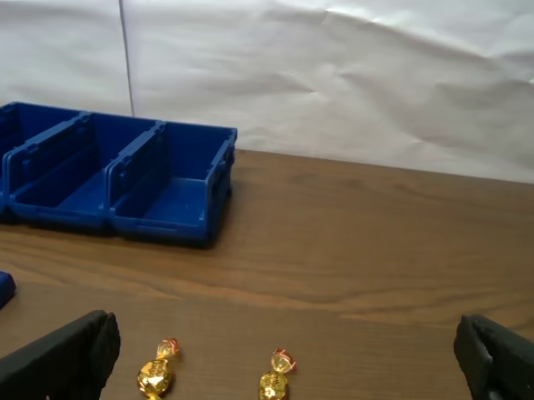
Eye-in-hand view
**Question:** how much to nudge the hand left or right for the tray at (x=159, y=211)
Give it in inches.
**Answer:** Left 6.4 inches.

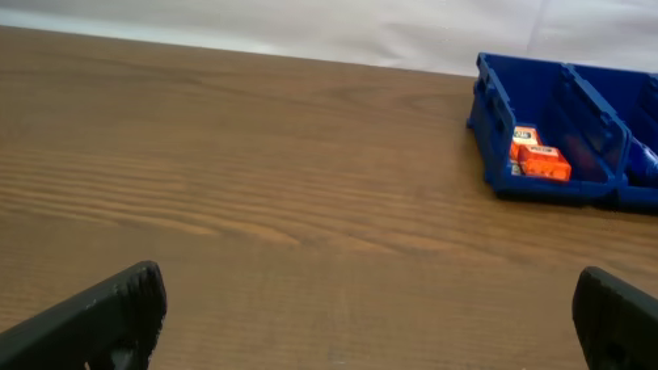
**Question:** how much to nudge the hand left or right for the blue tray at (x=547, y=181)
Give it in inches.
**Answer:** Right 5.7 inches.

